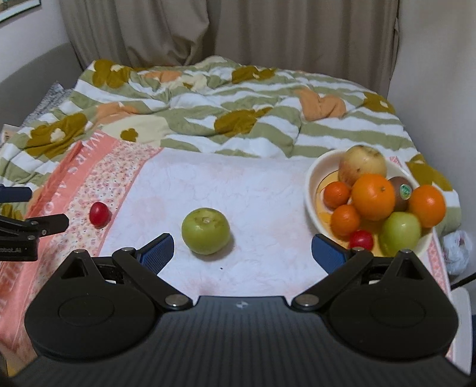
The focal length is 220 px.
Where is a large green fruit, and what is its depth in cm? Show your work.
Location: (205, 227)
Endpoints: (193, 211), (218, 250)
Size in the image = sqrt((218 - 193)^2 + (250 - 211)^2) = 46 px
True size: about 4.9 cm
Depth = focal length * true size / size in the image = 220 * 4.9 / 46 = 23.4 cm
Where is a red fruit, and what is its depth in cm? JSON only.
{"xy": [361, 238], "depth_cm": 21.3}
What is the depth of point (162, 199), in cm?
29.7
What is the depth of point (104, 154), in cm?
38.0
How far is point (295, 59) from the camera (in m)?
1.157
